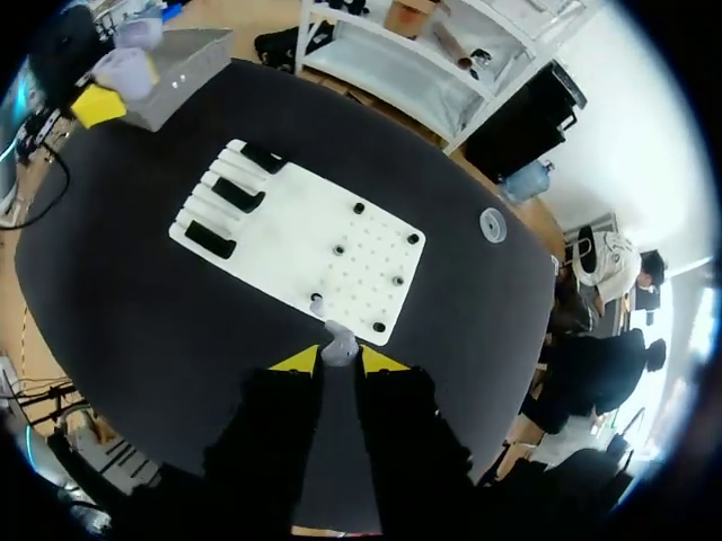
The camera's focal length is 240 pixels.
Could you tell me how far apart the board at pixel x=296, y=215 and pixel x=379, y=94 really are (mm)? Leave out the unit. 1348
Depth reading at pixel x=379, y=94 (mm)? Leave out the unit. 1173
Guess how far pixel x=516, y=171 is from the lens. Report lengths in mm. Leave out the unit. 1250
Could you estimate how far the board at pixel x=296, y=215 is from the camera (mm)? Leave out the unit. 274
If you stretched a string from pixel x=175, y=139 straight to pixel x=390, y=76, how long would it be (mm)? Leave out the unit. 1544
How far into the scene is pixel x=542, y=262, counting from the camera (mm)? Leave out the unit. 401
Work out how far pixel x=357, y=463 is from the camera's viewpoint. Report lengths in mm. Leave out the unit. 240
